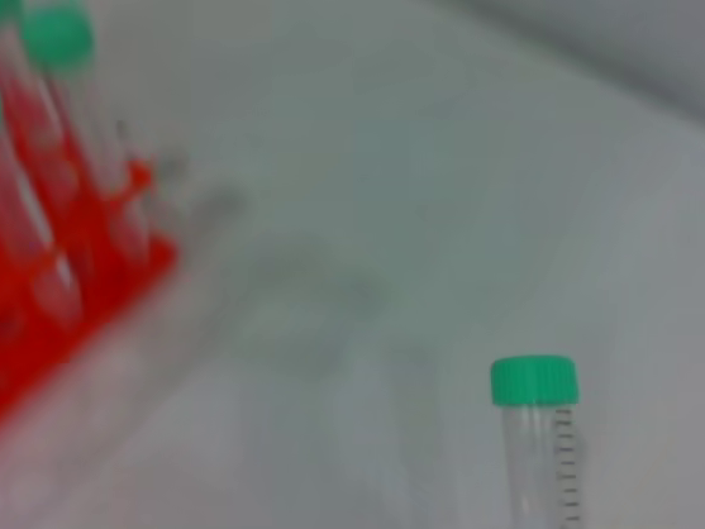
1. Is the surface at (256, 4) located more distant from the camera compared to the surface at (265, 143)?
yep
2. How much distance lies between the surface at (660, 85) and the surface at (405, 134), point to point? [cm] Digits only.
12.6
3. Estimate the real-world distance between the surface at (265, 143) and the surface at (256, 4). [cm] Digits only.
9.8
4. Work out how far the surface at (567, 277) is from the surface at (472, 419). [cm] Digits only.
6.6
